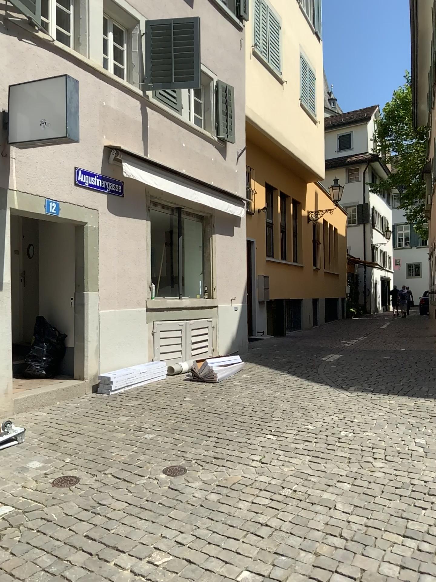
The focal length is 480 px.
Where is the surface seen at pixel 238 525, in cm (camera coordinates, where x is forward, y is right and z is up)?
(281, 11, -137)

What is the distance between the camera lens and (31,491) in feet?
10.4

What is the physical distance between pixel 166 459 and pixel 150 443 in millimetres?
403

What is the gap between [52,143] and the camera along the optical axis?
460cm

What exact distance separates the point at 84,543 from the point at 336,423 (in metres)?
2.88

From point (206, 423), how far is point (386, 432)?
5.56 feet

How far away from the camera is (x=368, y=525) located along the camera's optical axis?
2.84 metres

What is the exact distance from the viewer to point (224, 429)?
449 cm

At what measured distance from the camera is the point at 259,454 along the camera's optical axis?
154 inches

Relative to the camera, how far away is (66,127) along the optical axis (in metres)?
4.60

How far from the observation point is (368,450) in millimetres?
4086

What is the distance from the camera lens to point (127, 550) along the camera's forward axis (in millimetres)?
2525

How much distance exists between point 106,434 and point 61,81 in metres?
3.33

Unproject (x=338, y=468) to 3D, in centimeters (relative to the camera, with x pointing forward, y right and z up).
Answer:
(368, 91, -136)

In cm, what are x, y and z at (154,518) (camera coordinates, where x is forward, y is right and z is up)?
(286, -38, -135)

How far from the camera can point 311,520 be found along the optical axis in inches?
113
